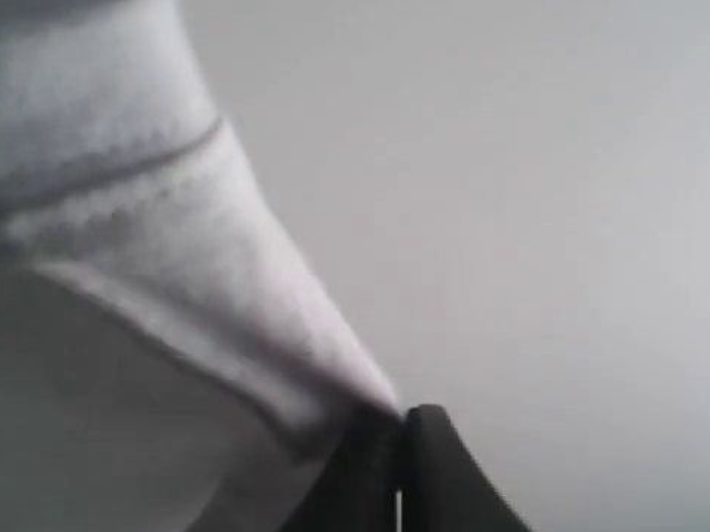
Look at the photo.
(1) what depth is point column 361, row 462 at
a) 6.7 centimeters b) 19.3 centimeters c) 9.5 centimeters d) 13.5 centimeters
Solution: c
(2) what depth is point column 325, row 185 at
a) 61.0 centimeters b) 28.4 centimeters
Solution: a
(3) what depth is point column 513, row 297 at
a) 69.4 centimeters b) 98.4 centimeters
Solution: a
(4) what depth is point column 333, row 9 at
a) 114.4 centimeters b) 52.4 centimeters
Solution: b
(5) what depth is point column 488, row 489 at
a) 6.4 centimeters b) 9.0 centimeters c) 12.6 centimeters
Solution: b
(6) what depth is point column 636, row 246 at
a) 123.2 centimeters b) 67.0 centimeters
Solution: b
